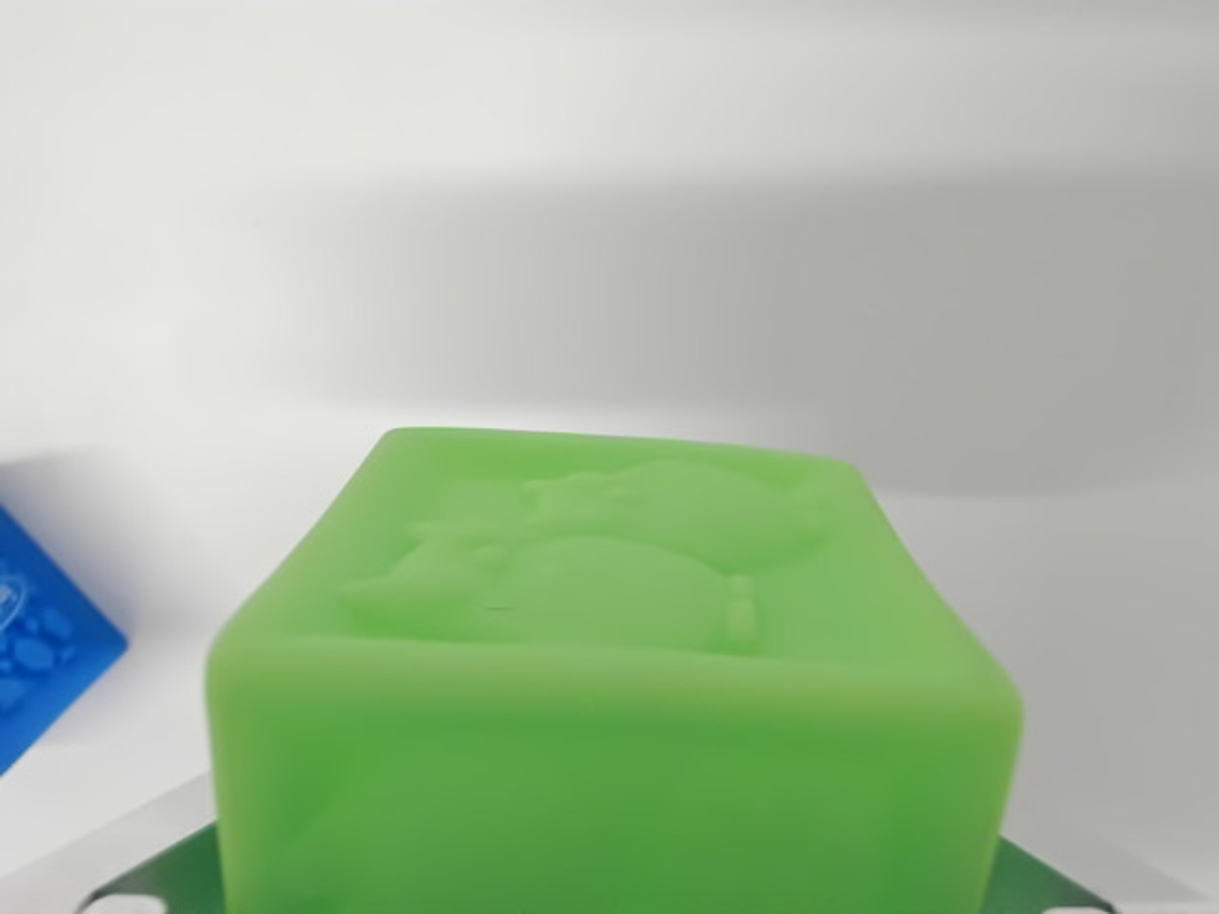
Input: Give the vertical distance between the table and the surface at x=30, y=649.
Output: 2.4cm
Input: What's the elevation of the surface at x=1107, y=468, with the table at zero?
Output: 0.0cm
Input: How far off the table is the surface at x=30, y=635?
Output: 2.0cm
